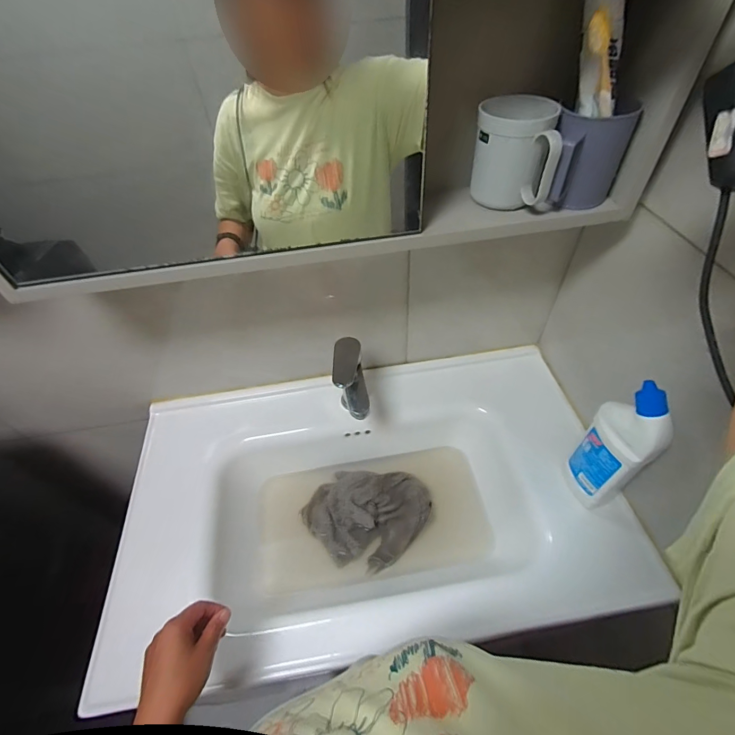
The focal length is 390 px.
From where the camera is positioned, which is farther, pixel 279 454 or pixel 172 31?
pixel 172 31

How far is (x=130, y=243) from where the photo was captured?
162.9cm

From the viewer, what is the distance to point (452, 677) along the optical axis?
0.252m

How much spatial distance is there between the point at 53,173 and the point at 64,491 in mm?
1241

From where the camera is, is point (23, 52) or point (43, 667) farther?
point (23, 52)

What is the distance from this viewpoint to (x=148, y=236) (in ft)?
5.373

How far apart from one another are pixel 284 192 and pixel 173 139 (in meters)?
0.947

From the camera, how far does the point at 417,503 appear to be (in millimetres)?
699

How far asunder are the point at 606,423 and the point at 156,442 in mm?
704

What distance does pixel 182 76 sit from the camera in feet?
4.320

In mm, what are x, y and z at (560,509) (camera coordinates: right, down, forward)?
(290, 214, 591)

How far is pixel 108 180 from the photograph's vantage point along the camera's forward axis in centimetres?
145.1

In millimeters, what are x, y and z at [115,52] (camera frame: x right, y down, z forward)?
(-772, -968, 1209)

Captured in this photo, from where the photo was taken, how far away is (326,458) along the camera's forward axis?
0.749 metres

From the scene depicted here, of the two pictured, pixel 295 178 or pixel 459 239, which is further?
pixel 295 178

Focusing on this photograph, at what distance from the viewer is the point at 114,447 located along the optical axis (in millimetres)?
743

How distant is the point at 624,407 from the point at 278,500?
564mm

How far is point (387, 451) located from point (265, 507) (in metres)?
0.246

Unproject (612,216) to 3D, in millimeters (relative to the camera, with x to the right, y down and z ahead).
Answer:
(306, -188, 491)

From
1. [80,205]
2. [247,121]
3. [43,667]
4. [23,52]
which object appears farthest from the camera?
[80,205]

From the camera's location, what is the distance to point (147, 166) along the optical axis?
147.6 cm

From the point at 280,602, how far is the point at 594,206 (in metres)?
0.694

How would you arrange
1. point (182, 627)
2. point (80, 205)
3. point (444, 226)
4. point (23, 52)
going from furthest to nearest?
point (80, 205) > point (23, 52) > point (444, 226) > point (182, 627)
